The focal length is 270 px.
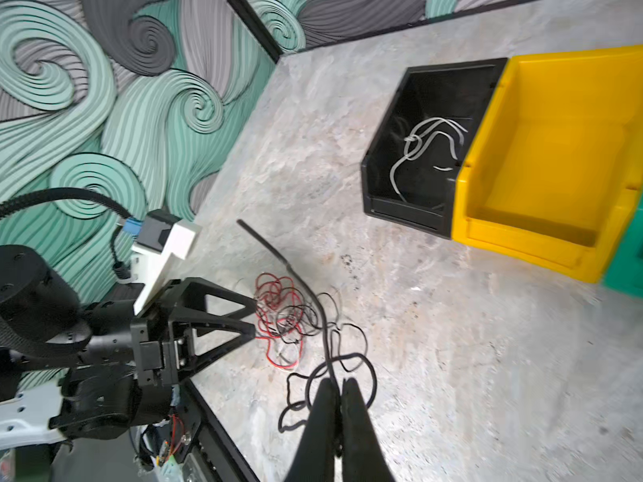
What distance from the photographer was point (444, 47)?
1.407ft

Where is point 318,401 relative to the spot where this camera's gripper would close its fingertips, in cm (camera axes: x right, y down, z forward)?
(-0.5, -0.5, -1.4)

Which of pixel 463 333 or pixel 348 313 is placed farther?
pixel 348 313

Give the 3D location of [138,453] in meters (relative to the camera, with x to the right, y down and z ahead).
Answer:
(-0.314, 0.341, 0.489)

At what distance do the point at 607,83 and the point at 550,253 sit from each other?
0.159m

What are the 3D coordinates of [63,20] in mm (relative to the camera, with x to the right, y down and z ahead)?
(-464, -373, 512)

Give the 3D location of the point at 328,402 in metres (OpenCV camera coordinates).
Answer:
(0.002, 0.044, 0.079)

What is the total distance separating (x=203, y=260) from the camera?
60.5 centimetres

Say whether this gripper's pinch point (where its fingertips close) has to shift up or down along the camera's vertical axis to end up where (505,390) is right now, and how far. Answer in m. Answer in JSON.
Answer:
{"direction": "down", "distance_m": 0.079}

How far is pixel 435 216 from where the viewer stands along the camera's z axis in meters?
0.291

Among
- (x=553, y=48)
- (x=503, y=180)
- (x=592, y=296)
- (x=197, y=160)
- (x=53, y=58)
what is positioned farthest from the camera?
(x=197, y=160)

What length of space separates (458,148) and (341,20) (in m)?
0.453

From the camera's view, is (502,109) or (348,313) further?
(348,313)

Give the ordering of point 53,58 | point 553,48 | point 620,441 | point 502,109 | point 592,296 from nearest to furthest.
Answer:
point 620,441 → point 592,296 → point 502,109 → point 553,48 → point 53,58

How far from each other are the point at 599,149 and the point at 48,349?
548 millimetres

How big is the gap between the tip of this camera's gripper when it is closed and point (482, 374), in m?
0.231

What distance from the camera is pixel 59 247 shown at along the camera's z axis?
0.587 meters

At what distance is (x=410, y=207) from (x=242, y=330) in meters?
0.223

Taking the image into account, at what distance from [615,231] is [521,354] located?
0.405 feet

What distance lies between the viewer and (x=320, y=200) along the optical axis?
0.466m

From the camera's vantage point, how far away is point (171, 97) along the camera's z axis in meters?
0.654

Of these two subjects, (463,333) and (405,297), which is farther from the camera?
(405,297)

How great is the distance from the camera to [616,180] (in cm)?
19.3

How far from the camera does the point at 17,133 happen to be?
0.510 meters

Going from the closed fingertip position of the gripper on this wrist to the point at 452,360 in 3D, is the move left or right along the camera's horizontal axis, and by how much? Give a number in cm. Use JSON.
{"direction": "right", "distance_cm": 13.1}

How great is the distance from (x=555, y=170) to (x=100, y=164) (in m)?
0.789

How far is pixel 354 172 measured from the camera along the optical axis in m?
0.444
